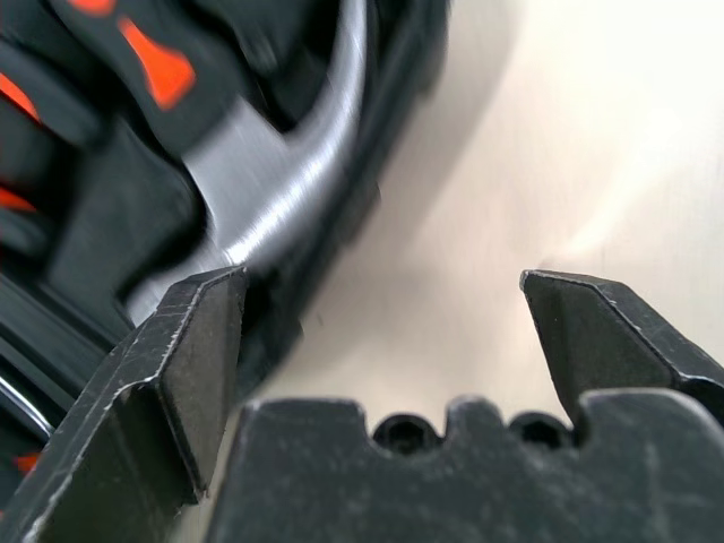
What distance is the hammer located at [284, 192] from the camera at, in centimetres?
10.4
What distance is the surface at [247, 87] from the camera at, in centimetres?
10.6
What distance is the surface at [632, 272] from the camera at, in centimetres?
10.7
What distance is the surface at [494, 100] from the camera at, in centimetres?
11.5
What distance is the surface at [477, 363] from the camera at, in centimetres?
11.5
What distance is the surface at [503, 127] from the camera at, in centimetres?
11.4
